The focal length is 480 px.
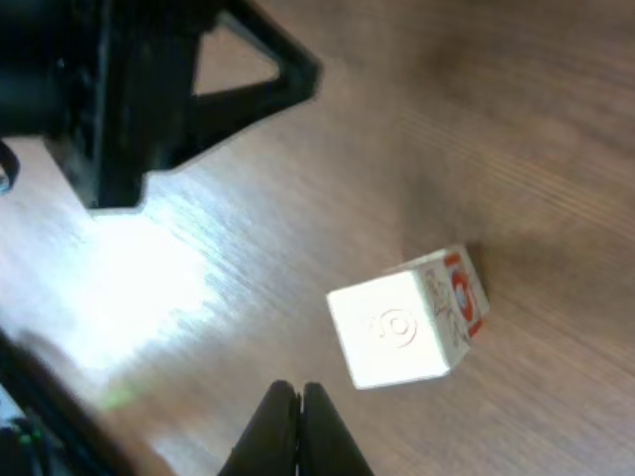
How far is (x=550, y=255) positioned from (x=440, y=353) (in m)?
0.094

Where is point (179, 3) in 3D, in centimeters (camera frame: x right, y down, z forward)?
(-3.3, -5.5, 11.1)

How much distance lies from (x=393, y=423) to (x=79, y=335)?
247mm

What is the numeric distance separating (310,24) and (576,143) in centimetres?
13.9

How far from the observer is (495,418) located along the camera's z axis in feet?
0.711

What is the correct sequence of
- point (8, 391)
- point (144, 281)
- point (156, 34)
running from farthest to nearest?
point (8, 391)
point (144, 281)
point (156, 34)

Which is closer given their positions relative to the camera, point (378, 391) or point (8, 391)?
point (378, 391)

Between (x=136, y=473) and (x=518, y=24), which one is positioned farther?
(x=136, y=473)

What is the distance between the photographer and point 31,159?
1.214 feet

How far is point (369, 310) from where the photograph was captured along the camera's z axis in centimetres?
14.5

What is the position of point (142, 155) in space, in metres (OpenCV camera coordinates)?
(-0.044, -0.021, 0.119)

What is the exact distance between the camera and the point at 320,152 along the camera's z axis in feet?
0.818

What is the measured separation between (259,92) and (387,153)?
2.97 inches

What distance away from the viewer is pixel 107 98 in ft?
0.354

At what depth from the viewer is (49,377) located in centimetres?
37.8

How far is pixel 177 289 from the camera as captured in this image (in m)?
0.304

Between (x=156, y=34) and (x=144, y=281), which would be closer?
(x=156, y=34)

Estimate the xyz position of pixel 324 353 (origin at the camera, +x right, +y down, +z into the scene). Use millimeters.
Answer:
(4, 61, 255)

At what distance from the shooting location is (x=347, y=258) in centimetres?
24.6

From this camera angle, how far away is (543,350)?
8.10 inches

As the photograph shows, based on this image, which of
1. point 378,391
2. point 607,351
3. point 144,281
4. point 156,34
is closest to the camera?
point 156,34

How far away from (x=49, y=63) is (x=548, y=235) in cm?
18.8

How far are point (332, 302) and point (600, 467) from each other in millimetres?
138
